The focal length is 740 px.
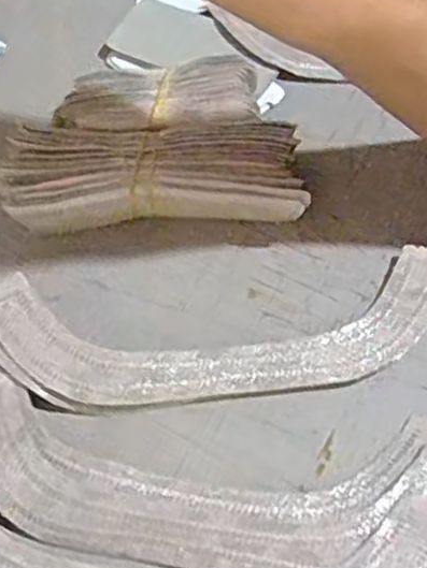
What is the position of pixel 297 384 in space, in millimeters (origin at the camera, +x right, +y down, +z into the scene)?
(36, 43, 327)

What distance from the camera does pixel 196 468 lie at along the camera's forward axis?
31.4 cm

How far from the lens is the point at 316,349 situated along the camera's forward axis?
332mm

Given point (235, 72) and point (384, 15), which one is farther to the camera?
point (235, 72)

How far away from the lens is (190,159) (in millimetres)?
363

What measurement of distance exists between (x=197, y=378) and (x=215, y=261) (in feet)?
0.206

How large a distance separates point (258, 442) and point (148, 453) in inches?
1.77

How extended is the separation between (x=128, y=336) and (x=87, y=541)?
89 millimetres

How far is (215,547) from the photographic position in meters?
0.297

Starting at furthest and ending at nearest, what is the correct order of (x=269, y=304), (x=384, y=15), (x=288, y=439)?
(x=269, y=304)
(x=288, y=439)
(x=384, y=15)

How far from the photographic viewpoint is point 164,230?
0.375 m

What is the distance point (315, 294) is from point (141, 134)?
118mm

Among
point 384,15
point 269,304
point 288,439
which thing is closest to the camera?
point 384,15

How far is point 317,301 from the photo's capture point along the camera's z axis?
0.351 metres

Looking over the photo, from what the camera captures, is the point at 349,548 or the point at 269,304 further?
the point at 269,304

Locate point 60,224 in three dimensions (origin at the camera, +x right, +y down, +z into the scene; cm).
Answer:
(-7.6, -3.0, 37.9)

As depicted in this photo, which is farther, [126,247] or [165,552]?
[126,247]

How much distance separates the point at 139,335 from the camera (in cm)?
35.1

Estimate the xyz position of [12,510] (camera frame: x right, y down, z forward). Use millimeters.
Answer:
(-76, 85, 305)

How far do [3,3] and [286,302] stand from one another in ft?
1.319

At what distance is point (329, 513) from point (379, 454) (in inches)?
1.25

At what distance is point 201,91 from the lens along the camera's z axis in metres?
0.381

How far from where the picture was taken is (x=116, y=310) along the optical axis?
35.8 cm
